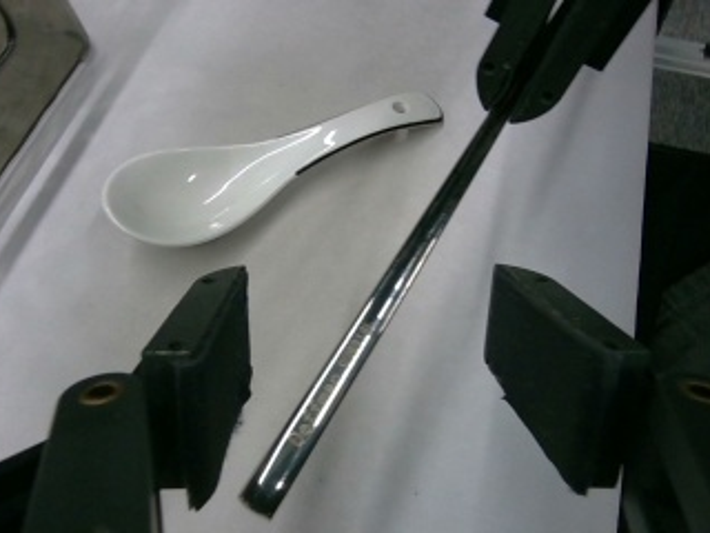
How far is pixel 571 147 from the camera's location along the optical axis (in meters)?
0.200

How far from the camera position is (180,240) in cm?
15.9

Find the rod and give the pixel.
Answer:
(382, 300)

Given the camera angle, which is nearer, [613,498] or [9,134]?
[613,498]

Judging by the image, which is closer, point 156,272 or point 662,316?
point 156,272

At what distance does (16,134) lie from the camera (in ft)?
0.608

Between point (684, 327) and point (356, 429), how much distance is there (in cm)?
17.2

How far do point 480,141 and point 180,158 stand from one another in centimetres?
10.9

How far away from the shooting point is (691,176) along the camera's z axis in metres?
0.263

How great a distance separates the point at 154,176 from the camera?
17.0 centimetres

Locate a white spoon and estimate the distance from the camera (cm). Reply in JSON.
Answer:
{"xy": [227, 176], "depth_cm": 17.8}

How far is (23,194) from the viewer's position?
0.184 m

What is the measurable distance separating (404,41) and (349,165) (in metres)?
0.073

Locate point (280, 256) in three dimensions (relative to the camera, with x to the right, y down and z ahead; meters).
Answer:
(-0.028, -0.004, 0.177)

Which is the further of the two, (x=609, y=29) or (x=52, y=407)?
(x=52, y=407)

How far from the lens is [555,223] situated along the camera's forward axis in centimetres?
18.6

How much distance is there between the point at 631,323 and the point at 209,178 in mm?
158

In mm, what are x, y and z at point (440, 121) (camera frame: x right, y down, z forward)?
(35, -60, 200)

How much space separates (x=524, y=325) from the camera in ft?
0.281
